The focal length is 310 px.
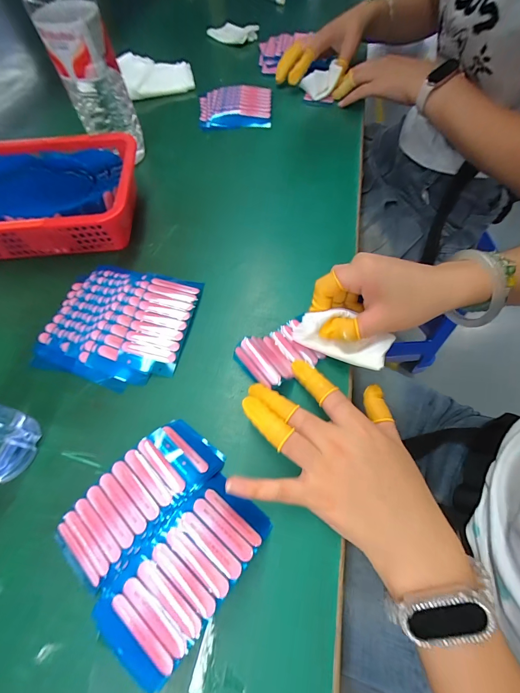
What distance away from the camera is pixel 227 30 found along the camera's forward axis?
2.177ft

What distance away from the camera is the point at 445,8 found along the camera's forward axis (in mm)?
439

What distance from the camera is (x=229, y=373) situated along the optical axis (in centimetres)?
29.8

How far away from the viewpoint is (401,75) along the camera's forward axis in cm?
48.0

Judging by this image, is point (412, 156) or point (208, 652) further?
point (412, 156)

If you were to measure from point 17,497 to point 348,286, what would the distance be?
1.068ft

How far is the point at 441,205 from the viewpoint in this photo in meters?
0.541

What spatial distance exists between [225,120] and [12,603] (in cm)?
62.2

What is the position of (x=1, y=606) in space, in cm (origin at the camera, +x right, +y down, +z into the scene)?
(-18.4, 18.5, 22.0)

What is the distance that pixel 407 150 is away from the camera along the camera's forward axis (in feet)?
1.857

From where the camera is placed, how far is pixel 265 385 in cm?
26.8

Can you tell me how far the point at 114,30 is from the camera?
1018 mm

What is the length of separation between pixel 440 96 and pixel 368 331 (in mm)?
414

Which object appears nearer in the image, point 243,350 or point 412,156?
point 243,350

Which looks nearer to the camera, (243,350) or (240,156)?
(243,350)

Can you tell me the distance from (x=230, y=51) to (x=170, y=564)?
913 mm

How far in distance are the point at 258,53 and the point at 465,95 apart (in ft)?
1.476

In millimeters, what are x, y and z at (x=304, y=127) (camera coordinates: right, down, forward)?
(77, -376, 529)

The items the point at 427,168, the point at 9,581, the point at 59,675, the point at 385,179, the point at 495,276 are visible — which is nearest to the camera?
the point at 59,675

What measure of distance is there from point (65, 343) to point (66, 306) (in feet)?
0.166

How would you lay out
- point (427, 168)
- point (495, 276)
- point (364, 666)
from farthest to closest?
point (427, 168) → point (364, 666) → point (495, 276)

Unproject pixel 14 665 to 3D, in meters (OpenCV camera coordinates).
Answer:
(-0.163, 0.212, 0.205)

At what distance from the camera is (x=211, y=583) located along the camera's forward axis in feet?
0.628
